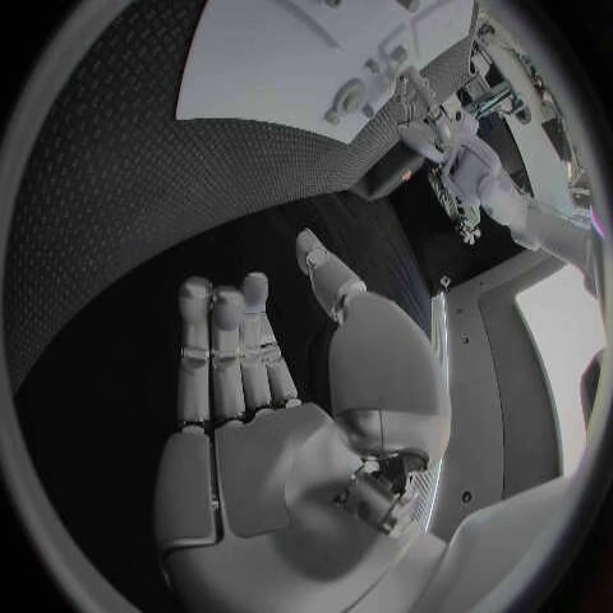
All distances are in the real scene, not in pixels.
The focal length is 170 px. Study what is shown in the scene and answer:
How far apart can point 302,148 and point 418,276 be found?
262.2cm

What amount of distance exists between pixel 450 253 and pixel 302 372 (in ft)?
8.668

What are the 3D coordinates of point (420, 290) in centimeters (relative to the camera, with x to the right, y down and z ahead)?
(177.4, -17.7, 221.8)

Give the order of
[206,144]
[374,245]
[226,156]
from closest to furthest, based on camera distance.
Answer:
[206,144] → [226,156] → [374,245]

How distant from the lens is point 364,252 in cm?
137.8

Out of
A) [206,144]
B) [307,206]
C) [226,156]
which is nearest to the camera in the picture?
[206,144]

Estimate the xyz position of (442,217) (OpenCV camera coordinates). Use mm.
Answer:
(1876, -933, 1739)

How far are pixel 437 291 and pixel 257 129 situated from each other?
3.321 m

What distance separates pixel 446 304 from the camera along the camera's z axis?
7.682 feet

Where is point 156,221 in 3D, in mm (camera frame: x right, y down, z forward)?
(-183, -85, 164)

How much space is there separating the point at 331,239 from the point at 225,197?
98.6 cm

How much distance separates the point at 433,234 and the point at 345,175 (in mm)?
2312

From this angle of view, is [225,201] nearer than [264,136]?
No

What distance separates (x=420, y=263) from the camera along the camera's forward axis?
7.597 feet

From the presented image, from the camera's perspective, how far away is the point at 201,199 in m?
0.201

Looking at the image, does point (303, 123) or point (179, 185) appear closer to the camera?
point (179, 185)

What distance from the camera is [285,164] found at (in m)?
0.265

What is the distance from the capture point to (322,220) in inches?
43.79

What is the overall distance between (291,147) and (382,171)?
3.656 ft

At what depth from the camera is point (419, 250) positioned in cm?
221.0

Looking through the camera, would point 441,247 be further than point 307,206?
Yes

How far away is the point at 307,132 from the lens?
218mm

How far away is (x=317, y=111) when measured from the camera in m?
0.183
